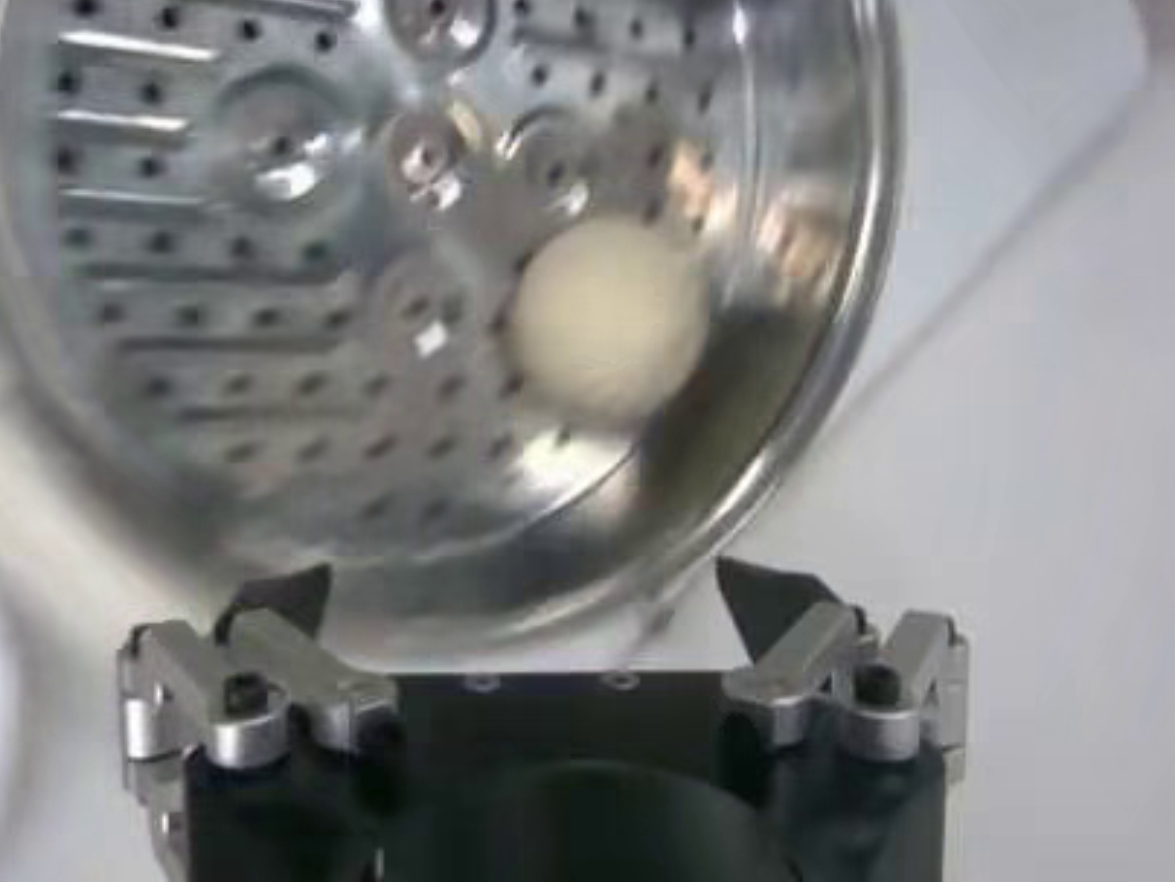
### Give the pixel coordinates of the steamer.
(277,135)

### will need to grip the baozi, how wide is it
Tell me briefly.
Best guess: 7.0 cm.

